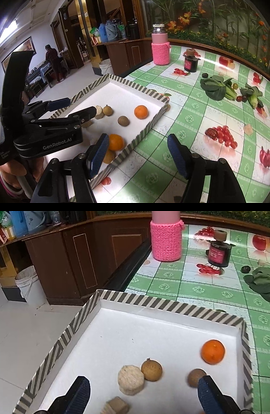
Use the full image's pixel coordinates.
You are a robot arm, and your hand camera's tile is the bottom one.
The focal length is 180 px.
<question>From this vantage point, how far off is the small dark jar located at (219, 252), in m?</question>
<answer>0.377 m.</answer>
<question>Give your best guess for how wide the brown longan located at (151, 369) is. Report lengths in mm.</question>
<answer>25 mm.</answer>
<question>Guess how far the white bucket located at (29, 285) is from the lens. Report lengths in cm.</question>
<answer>144.5 cm.</answer>
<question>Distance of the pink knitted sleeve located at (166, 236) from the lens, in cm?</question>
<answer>37.3 cm.</answer>
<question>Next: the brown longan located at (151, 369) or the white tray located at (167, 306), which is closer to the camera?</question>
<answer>The brown longan.</answer>
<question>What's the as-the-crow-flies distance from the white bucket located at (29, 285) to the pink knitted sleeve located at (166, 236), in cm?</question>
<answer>158.9 cm.</answer>
